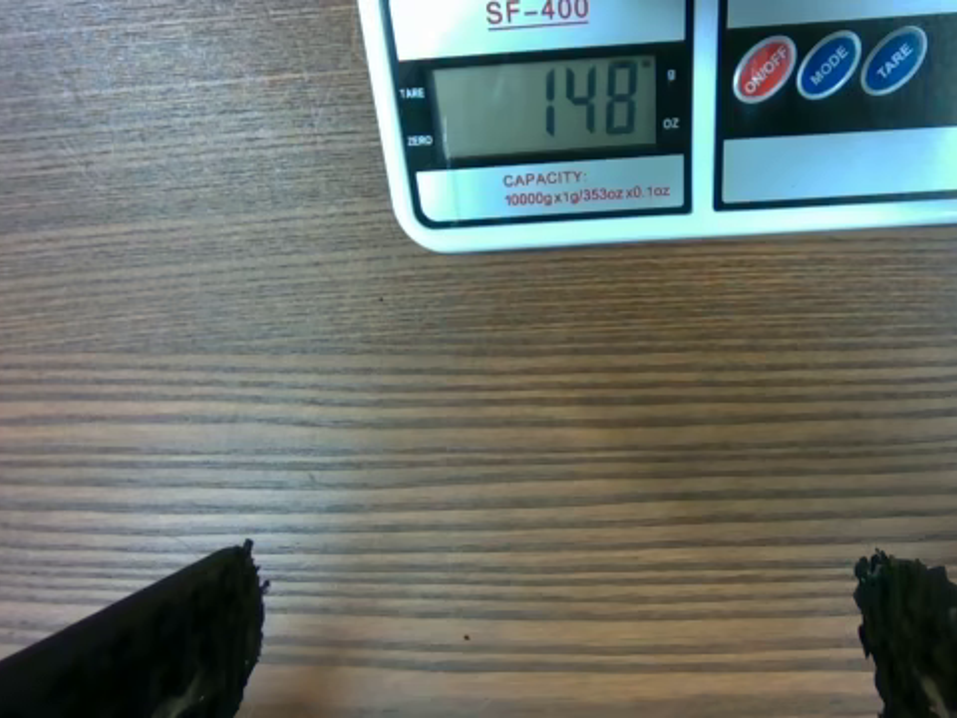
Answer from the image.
<question>Estimate the distance from the fingertips to the scale at <599, 120>.
Options: 106 mm | 228 mm</question>
<answer>106 mm</answer>
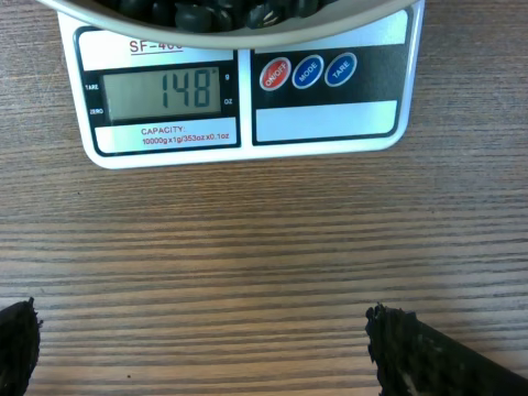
<question>Estimate the distance from the fingertips to the display at <165, 92>.
Options: 104 mm | 350 mm | 191 mm</question>
<answer>104 mm</answer>
